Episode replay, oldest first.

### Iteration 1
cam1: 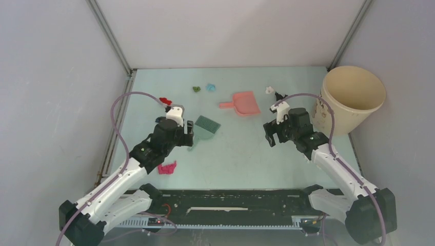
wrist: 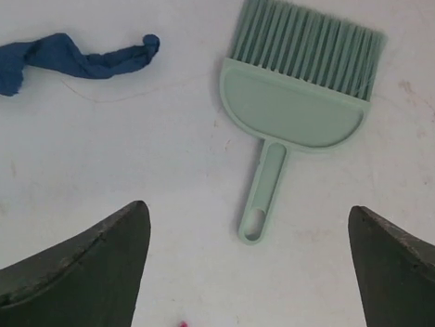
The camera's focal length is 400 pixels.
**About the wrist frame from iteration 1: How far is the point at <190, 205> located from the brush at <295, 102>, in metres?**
About 0.114 m


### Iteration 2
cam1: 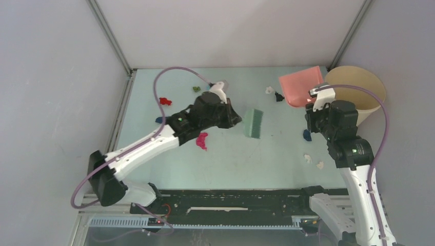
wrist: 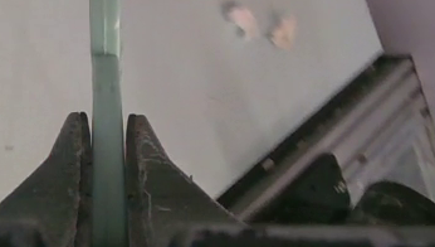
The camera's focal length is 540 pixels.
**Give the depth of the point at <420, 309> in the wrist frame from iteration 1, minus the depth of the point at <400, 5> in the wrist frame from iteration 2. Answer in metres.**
-0.634 m

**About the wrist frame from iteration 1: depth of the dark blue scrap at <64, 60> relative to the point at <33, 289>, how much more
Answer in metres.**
About 0.238 m

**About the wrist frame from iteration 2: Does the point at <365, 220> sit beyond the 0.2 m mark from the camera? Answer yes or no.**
Yes

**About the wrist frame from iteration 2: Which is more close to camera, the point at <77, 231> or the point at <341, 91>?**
The point at <77, 231>

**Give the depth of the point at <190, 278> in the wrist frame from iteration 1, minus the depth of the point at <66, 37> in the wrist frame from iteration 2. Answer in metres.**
-0.105 m

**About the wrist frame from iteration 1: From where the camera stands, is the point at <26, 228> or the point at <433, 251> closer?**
The point at <433, 251>

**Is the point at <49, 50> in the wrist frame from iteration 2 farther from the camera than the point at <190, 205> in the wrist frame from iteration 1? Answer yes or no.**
Yes

